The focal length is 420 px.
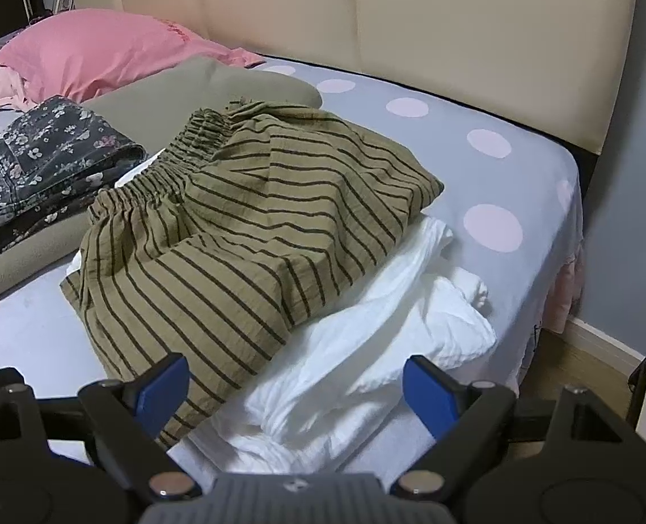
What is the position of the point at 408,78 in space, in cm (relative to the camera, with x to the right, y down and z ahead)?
(14.8, -31.3, 66.5)

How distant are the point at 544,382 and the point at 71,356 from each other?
0.851m

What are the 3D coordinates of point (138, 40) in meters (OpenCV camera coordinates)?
(-0.355, -0.433, 0.685)

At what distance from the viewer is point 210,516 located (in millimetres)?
47

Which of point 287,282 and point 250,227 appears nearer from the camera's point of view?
point 287,282

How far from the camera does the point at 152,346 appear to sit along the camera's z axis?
20.5cm

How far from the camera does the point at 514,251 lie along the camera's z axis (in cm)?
38.6

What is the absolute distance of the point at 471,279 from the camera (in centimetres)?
30.5

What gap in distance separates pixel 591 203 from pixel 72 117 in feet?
2.702

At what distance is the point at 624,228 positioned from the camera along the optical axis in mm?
614

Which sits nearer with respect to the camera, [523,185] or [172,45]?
[523,185]

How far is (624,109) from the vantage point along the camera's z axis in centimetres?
50.5

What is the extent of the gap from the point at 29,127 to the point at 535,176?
658 mm

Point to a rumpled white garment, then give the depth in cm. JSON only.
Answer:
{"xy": [379, 349], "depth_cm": 24.0}

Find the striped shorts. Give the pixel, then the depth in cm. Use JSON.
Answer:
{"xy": [249, 230], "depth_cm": 28.2}

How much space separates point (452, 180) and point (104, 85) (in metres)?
0.602

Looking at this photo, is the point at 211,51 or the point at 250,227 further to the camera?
the point at 211,51

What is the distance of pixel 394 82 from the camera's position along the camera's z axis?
69.9cm

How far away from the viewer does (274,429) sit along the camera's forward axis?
209 mm
